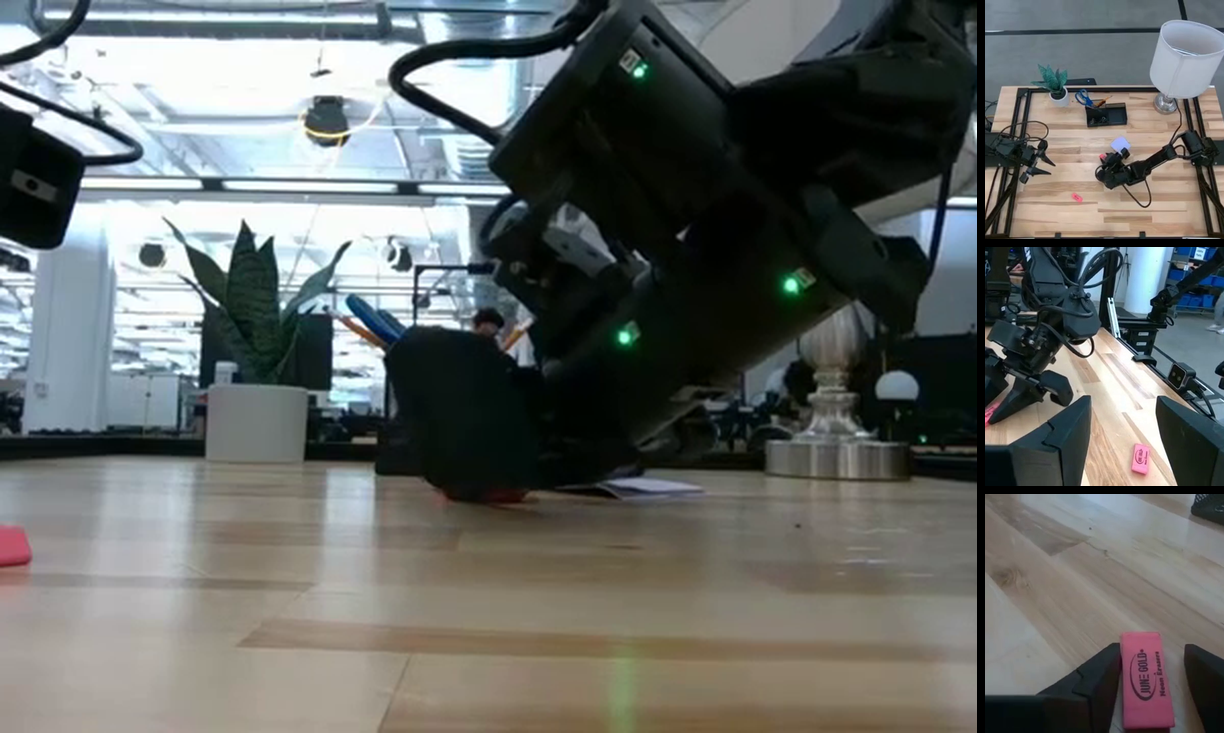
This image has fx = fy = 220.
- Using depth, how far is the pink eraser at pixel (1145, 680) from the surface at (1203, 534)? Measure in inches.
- The distance separating the pink eraser at pixel (1145, 680) and the surface at (1203, 534) is roughly 5.0 in.
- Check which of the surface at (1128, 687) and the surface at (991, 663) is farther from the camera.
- In this photo, of the surface at (1128, 687) and the surface at (991, 663), the more distant one is the surface at (991, 663).
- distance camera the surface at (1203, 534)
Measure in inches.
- From where the picture was taken, the surface at (1203, 534) is about 6.0 in away.
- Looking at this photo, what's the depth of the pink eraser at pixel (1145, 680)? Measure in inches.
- The pink eraser at pixel (1145, 680) has a depth from the camera of 3.1 in.
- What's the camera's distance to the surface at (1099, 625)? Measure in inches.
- From the look of it, the surface at (1099, 625) is 4.2 in from the camera.
